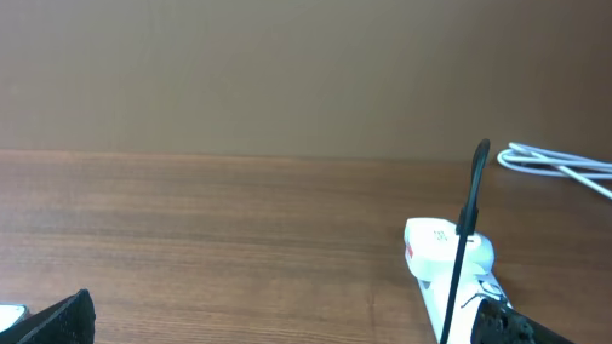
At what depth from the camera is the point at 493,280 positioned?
1.155ft

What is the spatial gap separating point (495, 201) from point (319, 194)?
9.15 inches

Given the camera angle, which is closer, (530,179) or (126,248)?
(126,248)

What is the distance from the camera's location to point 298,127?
62.3 cm

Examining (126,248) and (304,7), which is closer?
(126,248)

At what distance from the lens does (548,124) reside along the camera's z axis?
624 mm

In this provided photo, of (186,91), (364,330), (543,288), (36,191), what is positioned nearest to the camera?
(364,330)

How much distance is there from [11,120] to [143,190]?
0.979 ft

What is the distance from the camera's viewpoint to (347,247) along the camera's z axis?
0.43 meters

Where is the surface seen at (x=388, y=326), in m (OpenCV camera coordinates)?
(0.068, 0.129, 0.331)

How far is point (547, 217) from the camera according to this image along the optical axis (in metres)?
0.50

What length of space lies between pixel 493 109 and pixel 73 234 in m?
0.60

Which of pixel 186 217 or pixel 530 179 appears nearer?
pixel 186 217

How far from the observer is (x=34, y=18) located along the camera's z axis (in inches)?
21.43

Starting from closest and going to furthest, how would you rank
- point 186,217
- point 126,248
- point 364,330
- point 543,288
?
point 364,330, point 543,288, point 126,248, point 186,217

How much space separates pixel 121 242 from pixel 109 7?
1.123 ft

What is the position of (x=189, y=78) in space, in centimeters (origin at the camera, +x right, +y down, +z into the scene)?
(-17.6, -14.2, 58.6)

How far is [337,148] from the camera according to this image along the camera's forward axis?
640 mm

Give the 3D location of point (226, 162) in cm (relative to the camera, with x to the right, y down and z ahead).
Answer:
(-12.6, -1.4, 61.3)

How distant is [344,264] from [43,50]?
54.0 centimetres

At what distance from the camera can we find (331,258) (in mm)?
410

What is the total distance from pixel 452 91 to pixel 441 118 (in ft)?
0.14

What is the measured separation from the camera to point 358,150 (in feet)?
2.10
